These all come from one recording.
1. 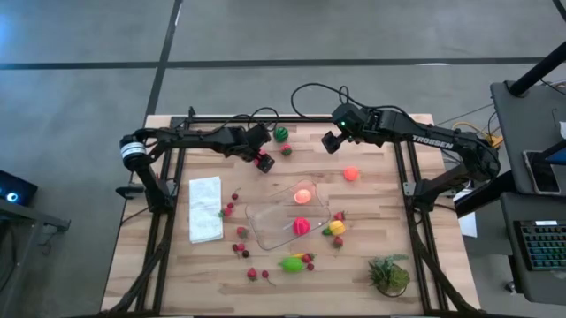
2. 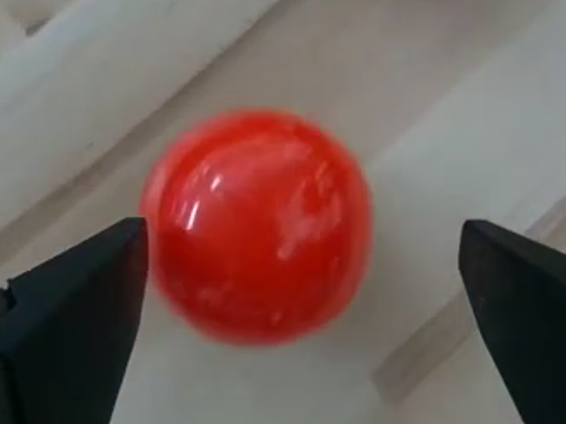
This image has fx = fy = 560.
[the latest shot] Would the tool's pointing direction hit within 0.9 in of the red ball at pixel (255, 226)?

yes

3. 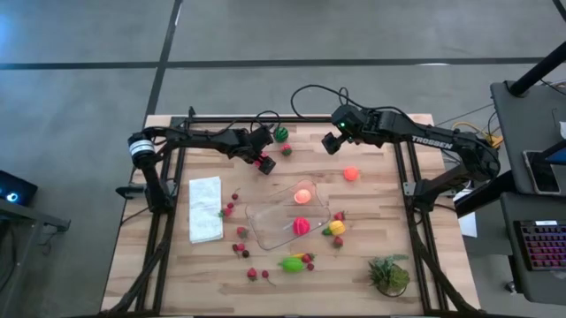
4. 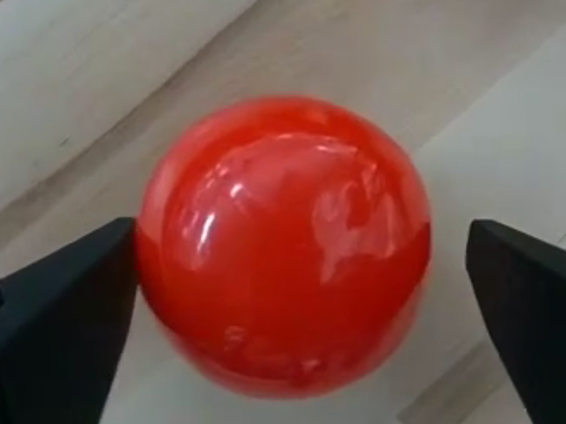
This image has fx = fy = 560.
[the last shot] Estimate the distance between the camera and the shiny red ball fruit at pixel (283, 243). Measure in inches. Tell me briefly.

Looks like 3.3 in.

